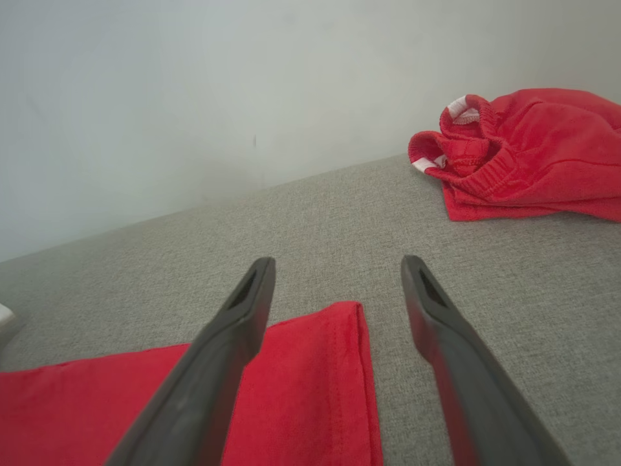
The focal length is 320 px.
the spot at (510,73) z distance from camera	37.4 cm
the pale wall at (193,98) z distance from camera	41.6 cm
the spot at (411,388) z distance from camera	13.7 cm
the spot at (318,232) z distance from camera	23.4 cm
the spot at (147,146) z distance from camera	46.2 cm
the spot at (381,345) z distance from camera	15.5 cm
